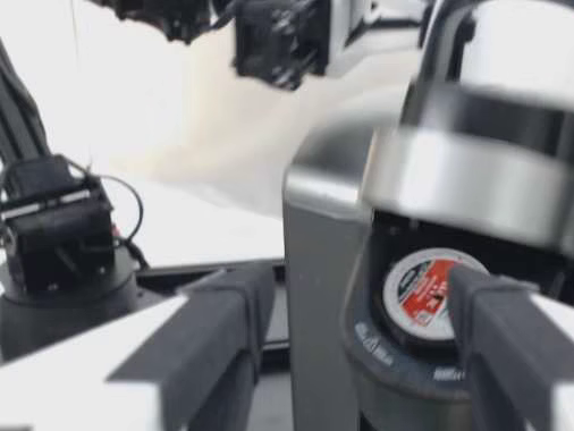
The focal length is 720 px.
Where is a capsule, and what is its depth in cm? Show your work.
Pixel: (428, 287)
Opposite edges: (406, 332), (449, 249)
Apparent span = sqrt((449 - 406)^2 + (332 - 249)^2) = 93 px
Real span ≈ 4.1 cm
Depth = focal length * real span / apparent span = 720 * 4.1 / 93 = 31.7 cm
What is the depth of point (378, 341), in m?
0.318
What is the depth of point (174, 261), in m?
0.878
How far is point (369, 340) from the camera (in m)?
0.319
